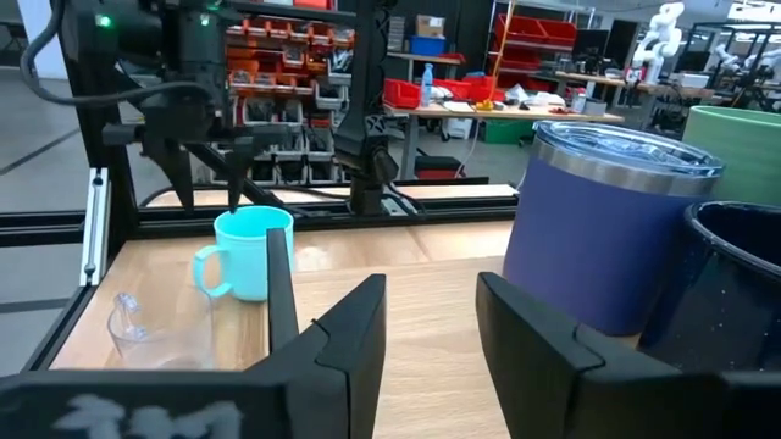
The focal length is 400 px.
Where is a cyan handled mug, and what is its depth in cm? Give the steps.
Pixel: (242, 226)
Edges: (243, 207), (243, 299)
Apparent size = 299 − 207 = 92 px
Real size ≈ 10.9 cm
Distance = focal length × real size ÷ apparent size = 400 × 10.9 ÷ 92 = 47.4 cm
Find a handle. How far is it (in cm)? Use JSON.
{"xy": [215, 292], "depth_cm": 44.1}
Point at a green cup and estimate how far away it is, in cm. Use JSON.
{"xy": [736, 133], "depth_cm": 23.9}
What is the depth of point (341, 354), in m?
0.06
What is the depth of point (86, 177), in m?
2.76
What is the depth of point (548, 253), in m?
0.23
